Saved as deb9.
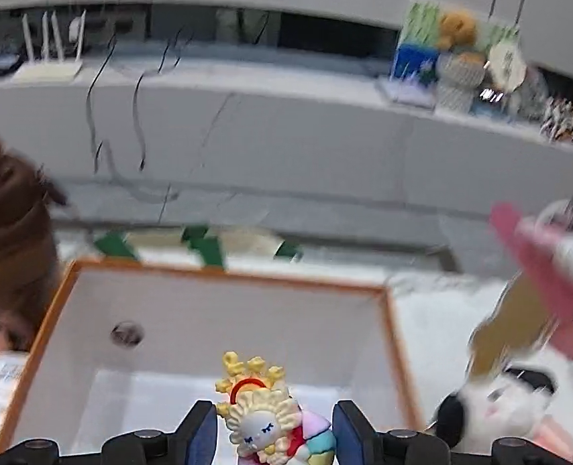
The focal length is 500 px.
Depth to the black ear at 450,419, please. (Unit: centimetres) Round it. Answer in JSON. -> {"value_cm": 32}
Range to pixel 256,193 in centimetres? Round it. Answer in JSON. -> {"value_cm": 142}
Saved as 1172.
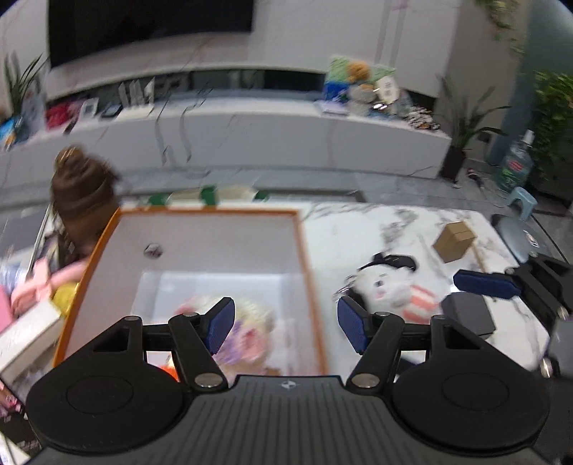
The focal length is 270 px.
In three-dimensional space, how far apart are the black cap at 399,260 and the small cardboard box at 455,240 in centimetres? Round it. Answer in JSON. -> {"value_cm": 11}
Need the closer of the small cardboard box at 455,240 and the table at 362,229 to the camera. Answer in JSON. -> {"value": "small cardboard box"}
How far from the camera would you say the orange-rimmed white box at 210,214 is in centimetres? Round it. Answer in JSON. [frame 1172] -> {"value_cm": 28}
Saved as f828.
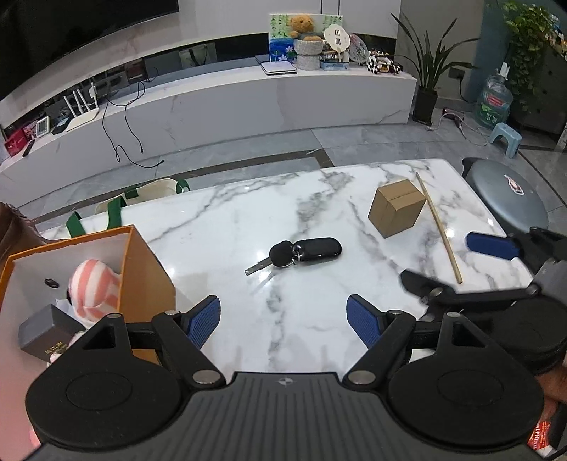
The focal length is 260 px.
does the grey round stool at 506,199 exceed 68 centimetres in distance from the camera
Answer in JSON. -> {"value": false}
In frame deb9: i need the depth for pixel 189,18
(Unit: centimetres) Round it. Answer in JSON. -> {"value_cm": 140}
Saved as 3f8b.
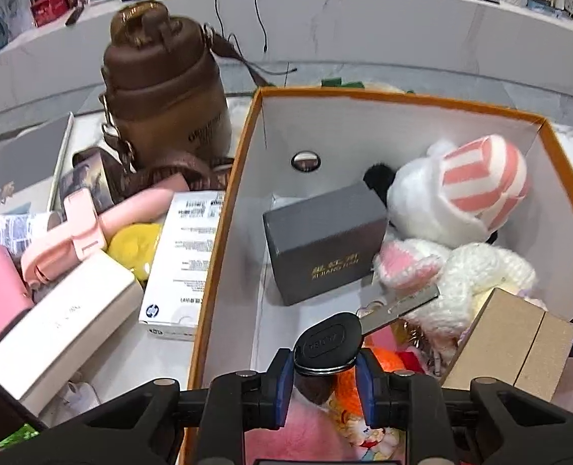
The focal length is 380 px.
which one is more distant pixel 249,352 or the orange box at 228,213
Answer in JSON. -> {"value": "pixel 249,352"}
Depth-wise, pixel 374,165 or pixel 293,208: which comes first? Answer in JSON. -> {"value": "pixel 293,208"}
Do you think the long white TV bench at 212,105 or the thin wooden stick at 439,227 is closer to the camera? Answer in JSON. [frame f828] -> {"value": "thin wooden stick"}
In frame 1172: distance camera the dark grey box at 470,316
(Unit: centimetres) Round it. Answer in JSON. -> {"value_cm": 29}
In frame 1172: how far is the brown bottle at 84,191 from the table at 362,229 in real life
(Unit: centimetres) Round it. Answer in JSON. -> {"value_cm": 44}
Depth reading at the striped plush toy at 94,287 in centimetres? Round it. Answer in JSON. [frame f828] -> {"value_cm": 18}
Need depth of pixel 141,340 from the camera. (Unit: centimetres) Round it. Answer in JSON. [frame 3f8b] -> {"value_cm": 26}
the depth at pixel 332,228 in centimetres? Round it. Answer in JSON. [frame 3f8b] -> {"value_cm": 22}
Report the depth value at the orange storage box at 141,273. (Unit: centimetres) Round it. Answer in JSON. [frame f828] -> {"value_cm": 21}
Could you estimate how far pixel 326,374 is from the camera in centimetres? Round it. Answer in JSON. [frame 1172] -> {"value_cm": 17}
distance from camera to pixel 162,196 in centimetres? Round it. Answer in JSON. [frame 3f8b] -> {"value_cm": 31}
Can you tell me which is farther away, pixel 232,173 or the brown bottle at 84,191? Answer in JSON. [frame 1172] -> {"value": "pixel 232,173"}
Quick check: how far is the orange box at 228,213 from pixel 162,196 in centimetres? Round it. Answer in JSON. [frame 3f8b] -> {"value_cm": 15}
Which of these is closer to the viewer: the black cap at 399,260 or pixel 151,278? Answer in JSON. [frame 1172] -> {"value": "pixel 151,278"}
